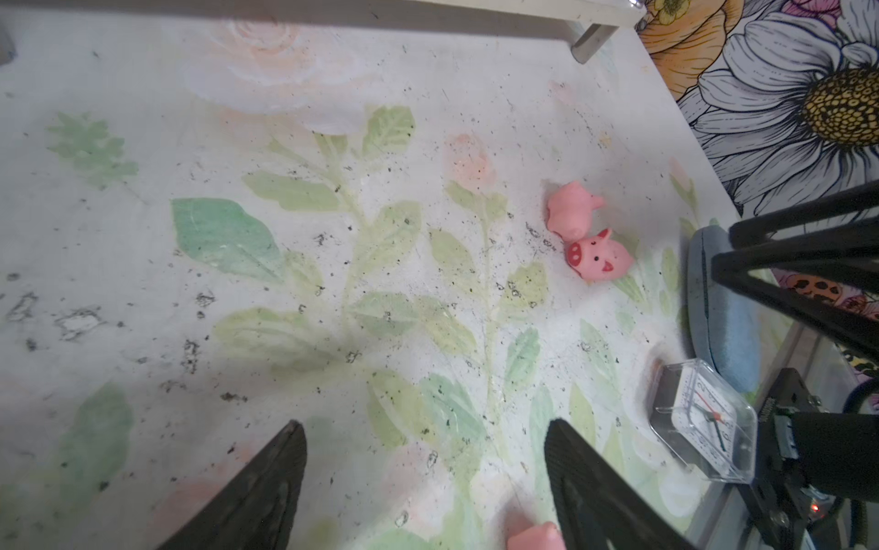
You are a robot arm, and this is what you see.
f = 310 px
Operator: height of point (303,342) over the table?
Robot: 0.0 centimeters
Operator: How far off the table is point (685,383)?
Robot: 2.0 centimeters
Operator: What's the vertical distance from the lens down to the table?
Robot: 15.6 centimeters
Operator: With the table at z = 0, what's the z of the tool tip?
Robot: 6.0 centimeters
